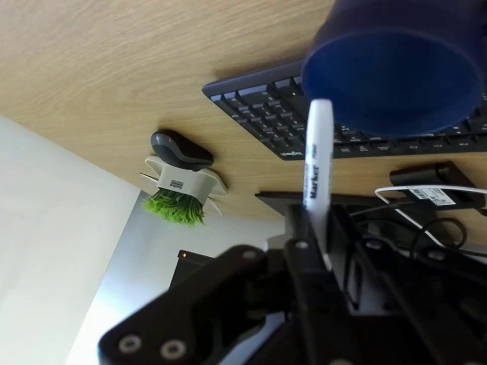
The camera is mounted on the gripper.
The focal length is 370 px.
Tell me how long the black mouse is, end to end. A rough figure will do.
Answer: 0.09m
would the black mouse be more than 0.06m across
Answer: No
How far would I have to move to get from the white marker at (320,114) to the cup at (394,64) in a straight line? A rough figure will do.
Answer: 0.05m
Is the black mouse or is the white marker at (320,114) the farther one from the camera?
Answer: The black mouse
